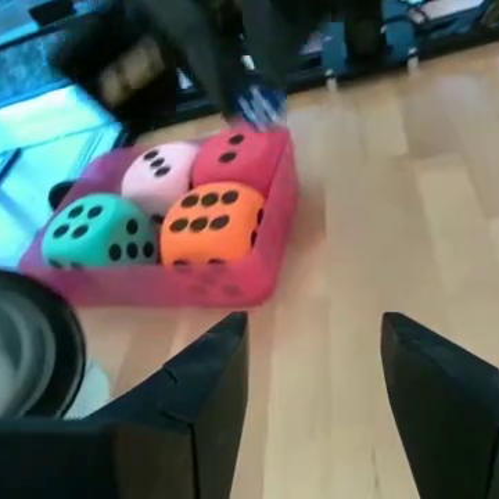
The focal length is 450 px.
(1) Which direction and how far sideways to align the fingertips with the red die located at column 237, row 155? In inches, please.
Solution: 1.6in left, roughly.
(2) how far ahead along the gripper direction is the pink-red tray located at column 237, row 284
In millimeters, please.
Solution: 254mm or so.
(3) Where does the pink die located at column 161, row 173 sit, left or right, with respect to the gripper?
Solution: Going by the photo, left.
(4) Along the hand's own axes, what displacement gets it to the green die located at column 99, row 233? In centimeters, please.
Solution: It's 16.8cm left, 6.8cm down and 29.8cm forward.
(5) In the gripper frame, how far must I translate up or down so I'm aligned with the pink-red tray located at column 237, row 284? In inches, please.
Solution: Shift 3.9in down.
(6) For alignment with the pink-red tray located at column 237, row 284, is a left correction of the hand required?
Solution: yes
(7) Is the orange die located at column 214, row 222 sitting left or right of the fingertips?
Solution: From what I can see, left.
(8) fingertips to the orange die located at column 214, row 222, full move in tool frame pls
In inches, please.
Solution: Shift 2.2in left, 1.9in down and 10.3in forward.
